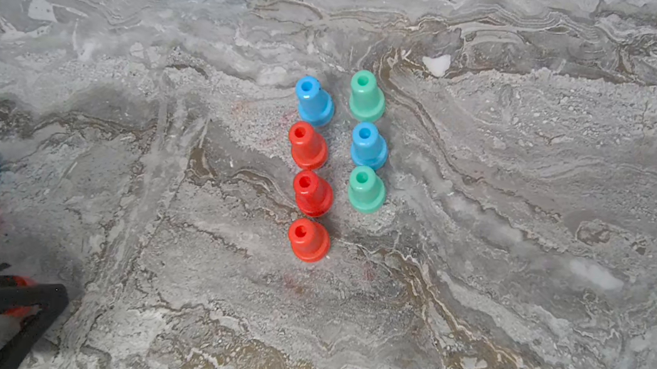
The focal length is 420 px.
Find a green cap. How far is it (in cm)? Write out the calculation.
Position in the image: (367, 190)
Edge pixels: (367, 166), (367, 212)
Apparent span = 212 - 166 = 46 px
True span ≈ 3.0 cm
Distance = focal length × true span / apparent span = 420 × 3.0 / 46 = 27.4 cm
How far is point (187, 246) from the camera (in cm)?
30.6
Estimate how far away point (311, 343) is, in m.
0.280
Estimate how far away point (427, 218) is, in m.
0.294
